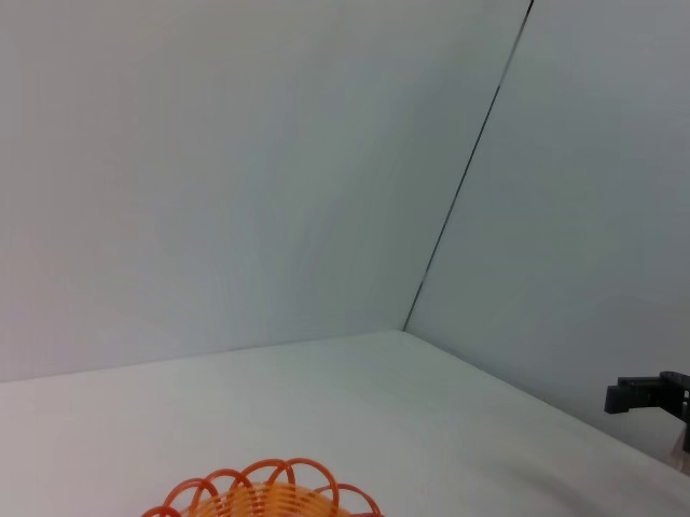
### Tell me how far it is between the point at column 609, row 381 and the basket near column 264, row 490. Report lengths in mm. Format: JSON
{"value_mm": 602}

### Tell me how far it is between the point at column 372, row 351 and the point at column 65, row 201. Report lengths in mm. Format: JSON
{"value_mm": 464}

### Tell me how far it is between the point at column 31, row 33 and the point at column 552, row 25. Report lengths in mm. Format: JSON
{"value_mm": 724}

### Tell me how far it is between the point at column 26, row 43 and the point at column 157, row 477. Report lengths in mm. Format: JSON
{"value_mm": 278}

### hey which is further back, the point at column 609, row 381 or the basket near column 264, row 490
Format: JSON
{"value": "point at column 609, row 381"}

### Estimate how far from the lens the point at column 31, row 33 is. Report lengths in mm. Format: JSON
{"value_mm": 397}

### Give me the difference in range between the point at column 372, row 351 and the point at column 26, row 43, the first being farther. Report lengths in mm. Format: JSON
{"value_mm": 431}

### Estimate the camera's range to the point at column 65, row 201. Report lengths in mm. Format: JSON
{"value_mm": 457}

